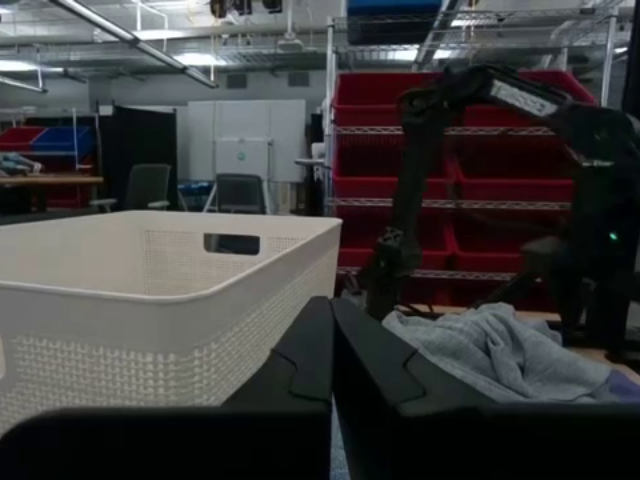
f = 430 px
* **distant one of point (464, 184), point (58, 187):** point (58, 187)
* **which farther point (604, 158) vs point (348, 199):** point (348, 199)
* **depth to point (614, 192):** 51.7 centimeters
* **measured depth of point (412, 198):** 72.6 centimeters
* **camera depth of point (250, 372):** 25.2 centimeters
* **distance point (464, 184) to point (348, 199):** 53.0 centimeters
